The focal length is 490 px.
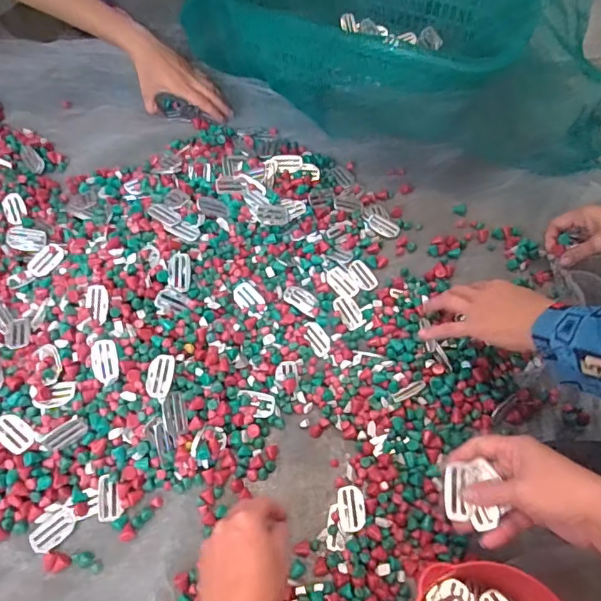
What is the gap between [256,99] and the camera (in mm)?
798

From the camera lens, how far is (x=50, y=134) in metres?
0.79

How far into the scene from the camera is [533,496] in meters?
0.39

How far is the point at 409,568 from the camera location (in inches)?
19.72

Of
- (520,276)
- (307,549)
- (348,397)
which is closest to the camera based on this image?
(307,549)

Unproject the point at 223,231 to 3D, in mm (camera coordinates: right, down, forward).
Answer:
(-101, -91, 647)

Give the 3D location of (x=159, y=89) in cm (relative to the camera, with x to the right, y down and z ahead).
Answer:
(-21.6, -32.3, 75.5)

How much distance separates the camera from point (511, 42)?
700mm

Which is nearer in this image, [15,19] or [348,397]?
[348,397]

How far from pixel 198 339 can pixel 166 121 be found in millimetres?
396

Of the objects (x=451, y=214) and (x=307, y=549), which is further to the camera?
(x=451, y=214)

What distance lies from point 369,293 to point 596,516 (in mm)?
359

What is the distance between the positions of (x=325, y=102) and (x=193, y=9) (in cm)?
23.0

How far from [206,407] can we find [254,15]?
53.3cm

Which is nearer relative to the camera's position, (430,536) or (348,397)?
(430,536)

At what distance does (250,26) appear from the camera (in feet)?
2.27

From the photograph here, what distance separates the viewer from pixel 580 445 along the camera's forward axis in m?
0.51

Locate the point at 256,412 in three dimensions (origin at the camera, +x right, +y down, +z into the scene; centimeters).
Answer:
(-5.0, 13.0, 57.3)

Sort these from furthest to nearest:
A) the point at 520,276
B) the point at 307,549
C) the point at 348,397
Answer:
the point at 520,276 > the point at 348,397 > the point at 307,549

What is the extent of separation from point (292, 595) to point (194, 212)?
452 mm

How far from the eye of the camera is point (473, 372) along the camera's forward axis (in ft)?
1.92

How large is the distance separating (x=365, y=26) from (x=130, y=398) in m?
0.77

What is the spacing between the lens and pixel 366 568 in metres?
0.50
